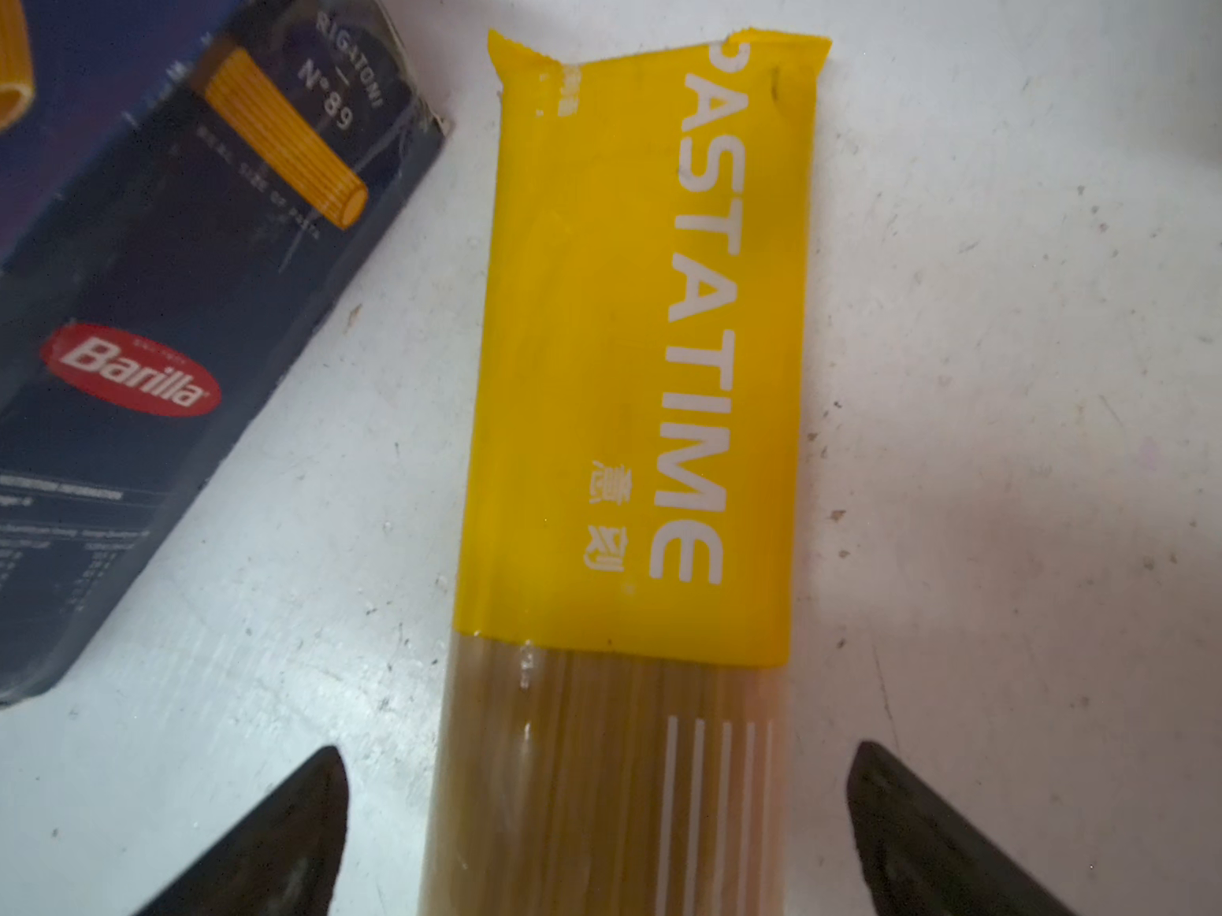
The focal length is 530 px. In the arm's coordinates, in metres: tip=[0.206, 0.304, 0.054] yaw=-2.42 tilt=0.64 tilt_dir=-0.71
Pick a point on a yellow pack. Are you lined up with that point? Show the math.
Yellow pack: pixel (627, 529)
Where the gripper would land, going straight down: (590, 742)
Offset right in the picture: about 0.008 m
Offset up in the picture: about 0.041 m
Picture right, in the arm's axes = (cos(yaw), sin(yaw)) = (cos(-2.42), sin(-2.42)) = (-0.751, -0.661)
Picture up, in the arm's axes = (-sin(yaw), cos(yaw)) = (0.661, -0.751)
Move = offset right * picture right + offset up * picture up = 0.008 * (-0.751, -0.661) + 0.041 * (0.661, -0.751) = (0.021, -0.036) m
New position = tip + move = (0.206, 0.304) + (0.021, -0.036) = (0.227, 0.268) m
Distance to move = sqrt(0.021^2 + (-0.036)^2) = 0.042 m
Lined up (within 0.02 m)? 0.042 >= 0.02, so no
